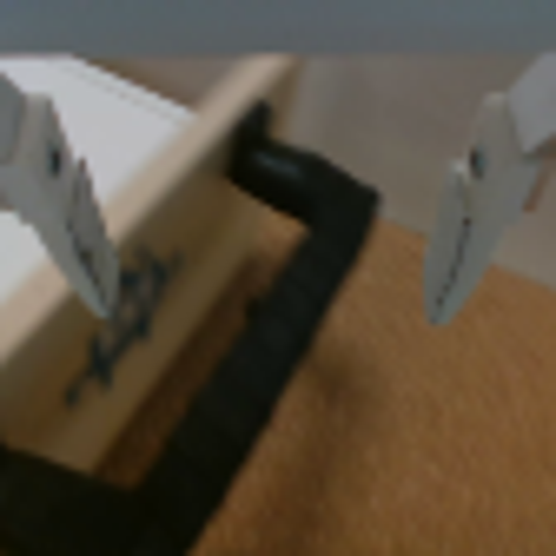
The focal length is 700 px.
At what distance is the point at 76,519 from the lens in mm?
207

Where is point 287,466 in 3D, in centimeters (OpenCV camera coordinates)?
(0.2, 10.7, 39.8)

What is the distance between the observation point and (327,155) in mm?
502

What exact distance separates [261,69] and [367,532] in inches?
9.86

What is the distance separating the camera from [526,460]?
1.415 feet

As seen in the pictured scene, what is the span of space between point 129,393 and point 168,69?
250mm

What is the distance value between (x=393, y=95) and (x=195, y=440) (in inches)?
11.61

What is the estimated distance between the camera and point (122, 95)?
1.293ft

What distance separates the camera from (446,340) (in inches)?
18.85

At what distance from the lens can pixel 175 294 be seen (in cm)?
35.7

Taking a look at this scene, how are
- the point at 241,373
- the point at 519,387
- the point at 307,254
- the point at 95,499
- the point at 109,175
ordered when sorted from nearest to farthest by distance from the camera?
1. the point at 95,499
2. the point at 241,373
3. the point at 307,254
4. the point at 109,175
5. the point at 519,387

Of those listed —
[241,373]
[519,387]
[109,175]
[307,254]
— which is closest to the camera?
[241,373]

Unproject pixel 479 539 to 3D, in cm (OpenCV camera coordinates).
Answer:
(10.9, 14.6, 39.2)

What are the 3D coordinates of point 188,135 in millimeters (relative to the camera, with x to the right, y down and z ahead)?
(-41, -61, 297)

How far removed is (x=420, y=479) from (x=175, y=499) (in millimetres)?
223

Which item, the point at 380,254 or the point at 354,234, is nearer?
the point at 354,234

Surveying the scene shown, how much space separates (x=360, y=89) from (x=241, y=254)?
133 millimetres

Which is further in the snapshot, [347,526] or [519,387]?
[519,387]

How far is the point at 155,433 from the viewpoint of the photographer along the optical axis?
0.391m

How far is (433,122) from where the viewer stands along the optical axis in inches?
17.97

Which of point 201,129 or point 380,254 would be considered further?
point 380,254

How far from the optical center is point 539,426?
1.474 feet

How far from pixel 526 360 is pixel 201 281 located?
0.779ft
